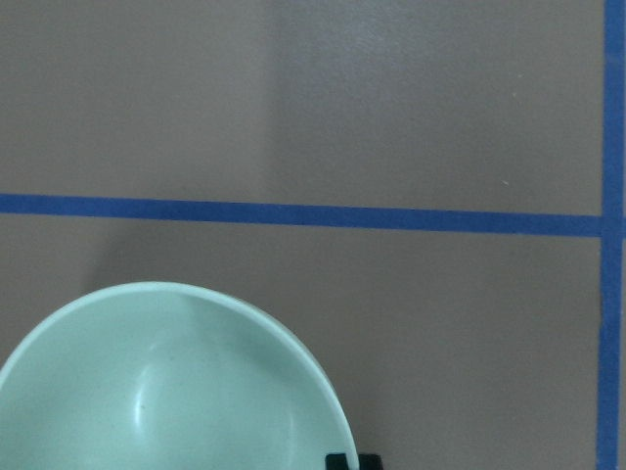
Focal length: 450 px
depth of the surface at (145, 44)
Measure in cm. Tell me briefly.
23.3cm or so.
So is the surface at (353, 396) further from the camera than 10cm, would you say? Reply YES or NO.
YES
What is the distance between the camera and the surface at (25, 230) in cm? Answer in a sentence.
Its depth is about 23.5cm.
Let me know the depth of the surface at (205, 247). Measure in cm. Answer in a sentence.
That's 22.9cm.
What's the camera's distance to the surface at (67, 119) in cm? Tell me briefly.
Close to 23.5cm.
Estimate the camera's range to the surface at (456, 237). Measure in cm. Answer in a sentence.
The surface at (456, 237) sits about 22.1cm away.
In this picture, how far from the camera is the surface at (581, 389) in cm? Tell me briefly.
Approximately 21.5cm.
